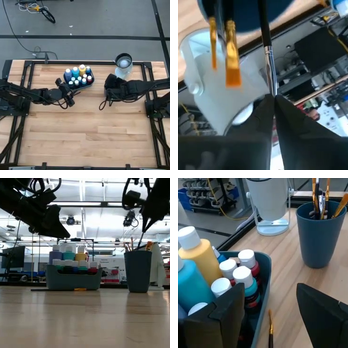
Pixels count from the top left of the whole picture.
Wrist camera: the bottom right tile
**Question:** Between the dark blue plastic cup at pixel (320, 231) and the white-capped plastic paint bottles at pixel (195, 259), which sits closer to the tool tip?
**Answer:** white-capped plastic paint bottles

